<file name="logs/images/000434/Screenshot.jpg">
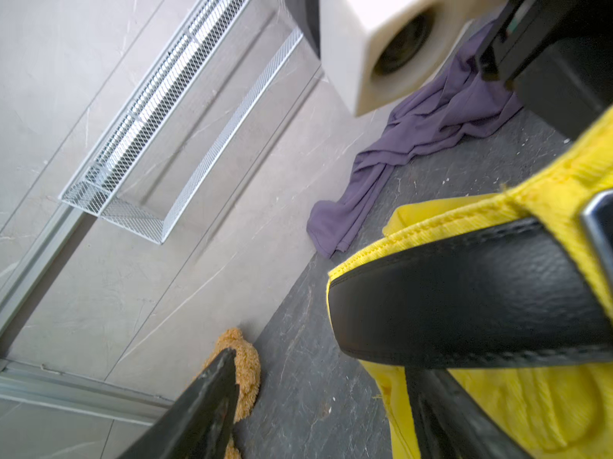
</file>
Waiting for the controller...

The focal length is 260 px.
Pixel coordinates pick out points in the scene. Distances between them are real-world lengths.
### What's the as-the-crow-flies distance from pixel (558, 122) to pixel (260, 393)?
0.560 m.

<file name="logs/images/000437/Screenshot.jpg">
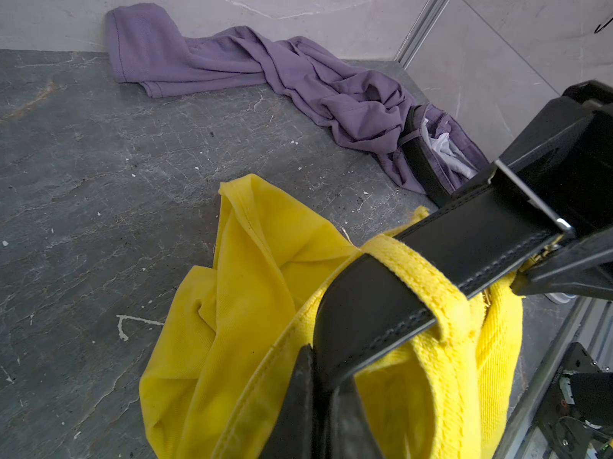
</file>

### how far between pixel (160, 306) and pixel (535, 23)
0.828 m.

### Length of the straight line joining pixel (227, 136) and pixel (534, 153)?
0.375 m.

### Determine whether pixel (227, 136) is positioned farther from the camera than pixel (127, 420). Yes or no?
Yes.

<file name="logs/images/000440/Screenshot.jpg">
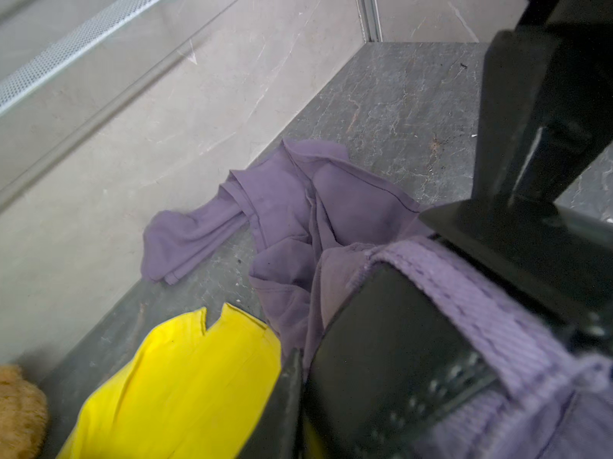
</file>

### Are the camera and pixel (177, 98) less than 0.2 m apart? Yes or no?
No.

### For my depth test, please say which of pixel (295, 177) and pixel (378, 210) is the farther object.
Pixel (295, 177).

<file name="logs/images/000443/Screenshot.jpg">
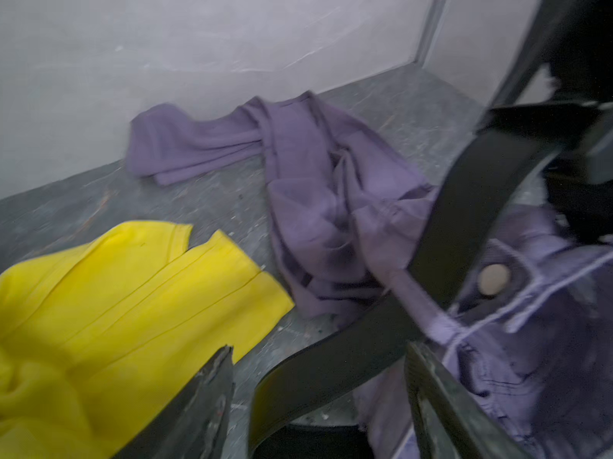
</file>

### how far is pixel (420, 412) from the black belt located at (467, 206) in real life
0.084 m.

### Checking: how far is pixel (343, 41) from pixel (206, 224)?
0.472 m.

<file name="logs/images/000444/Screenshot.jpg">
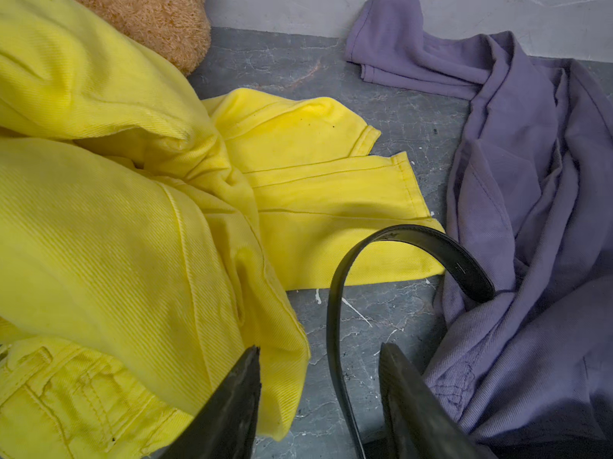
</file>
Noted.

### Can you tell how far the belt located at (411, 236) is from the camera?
0.245 m.

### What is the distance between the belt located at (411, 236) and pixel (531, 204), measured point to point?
0.165 m.

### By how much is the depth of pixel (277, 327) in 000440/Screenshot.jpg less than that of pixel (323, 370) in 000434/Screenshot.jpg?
0.103 m.

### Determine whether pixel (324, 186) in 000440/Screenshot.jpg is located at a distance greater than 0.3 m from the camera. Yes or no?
Yes.

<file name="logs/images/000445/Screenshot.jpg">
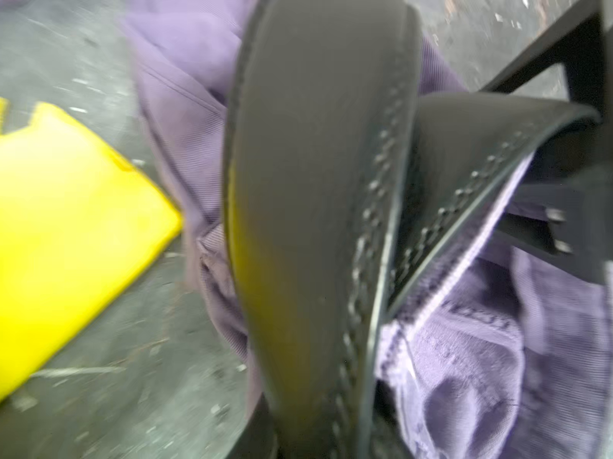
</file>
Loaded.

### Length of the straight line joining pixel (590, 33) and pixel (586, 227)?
0.069 m.

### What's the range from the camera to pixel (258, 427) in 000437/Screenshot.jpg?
0.093 m.

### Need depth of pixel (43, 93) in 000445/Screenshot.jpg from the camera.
0.228 m.

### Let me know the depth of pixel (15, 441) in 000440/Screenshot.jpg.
0.358 m.

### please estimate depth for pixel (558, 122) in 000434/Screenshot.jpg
0.086 m.

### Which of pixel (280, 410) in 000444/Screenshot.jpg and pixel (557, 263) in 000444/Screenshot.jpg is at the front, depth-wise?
Pixel (280, 410) in 000444/Screenshot.jpg.

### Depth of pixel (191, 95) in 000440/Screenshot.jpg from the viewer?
0.471 m.

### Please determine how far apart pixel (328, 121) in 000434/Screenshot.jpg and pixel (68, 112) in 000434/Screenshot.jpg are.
0.440 m.

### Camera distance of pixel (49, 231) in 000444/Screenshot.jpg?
0.114 m.

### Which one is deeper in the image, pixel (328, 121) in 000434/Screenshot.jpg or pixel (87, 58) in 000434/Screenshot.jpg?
Pixel (328, 121) in 000434/Screenshot.jpg.

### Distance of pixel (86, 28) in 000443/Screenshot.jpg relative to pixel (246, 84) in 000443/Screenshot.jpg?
0.231 m.

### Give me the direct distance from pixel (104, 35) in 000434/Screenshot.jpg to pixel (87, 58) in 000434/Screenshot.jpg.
0.041 m.

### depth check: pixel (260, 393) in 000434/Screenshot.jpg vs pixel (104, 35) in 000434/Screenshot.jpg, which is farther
Pixel (260, 393) in 000434/Screenshot.jpg.

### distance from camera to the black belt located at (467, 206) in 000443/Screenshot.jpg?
0.118 m.

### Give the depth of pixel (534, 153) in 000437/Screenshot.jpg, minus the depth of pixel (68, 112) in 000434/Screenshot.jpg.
-0.294 m.

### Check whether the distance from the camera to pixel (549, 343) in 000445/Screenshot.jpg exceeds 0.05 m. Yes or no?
Yes.

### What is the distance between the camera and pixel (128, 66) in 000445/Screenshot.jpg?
0.236 m.

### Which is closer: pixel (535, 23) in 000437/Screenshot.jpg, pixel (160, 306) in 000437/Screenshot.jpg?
Pixel (160, 306) in 000437/Screenshot.jpg.

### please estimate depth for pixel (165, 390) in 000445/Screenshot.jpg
0.186 m.

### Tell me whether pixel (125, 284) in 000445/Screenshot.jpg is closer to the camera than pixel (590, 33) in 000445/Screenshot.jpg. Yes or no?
No.

